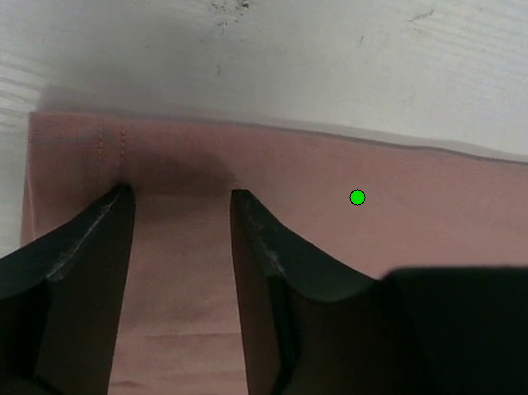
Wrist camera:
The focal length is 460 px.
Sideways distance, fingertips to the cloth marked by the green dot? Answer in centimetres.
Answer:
right by 6.4 centimetres
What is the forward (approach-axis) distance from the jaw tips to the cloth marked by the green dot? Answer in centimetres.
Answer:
1.1 centimetres
